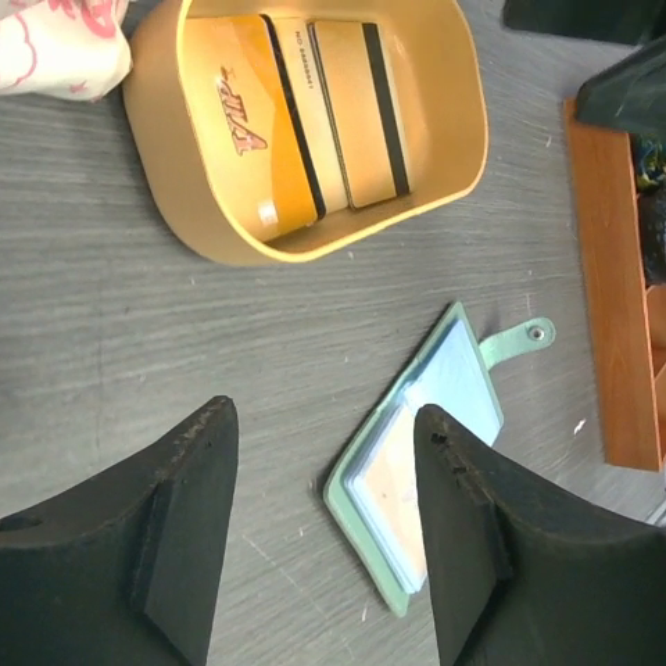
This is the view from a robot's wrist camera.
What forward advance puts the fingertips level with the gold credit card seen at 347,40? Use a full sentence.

Along the gripper's pointing direction, the gold credit card seen at 347,40 lies ahead of the fingertips by 20.9cm.

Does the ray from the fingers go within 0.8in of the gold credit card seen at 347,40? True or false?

true

